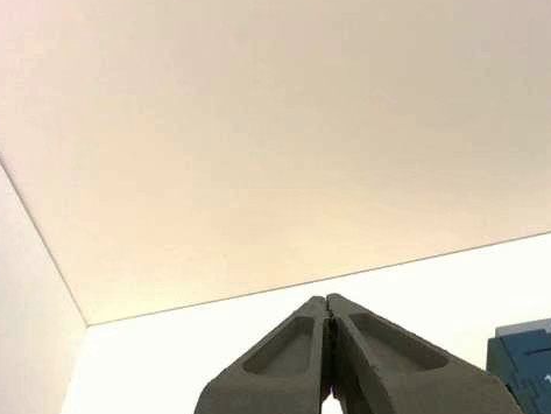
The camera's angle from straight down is 57 deg.
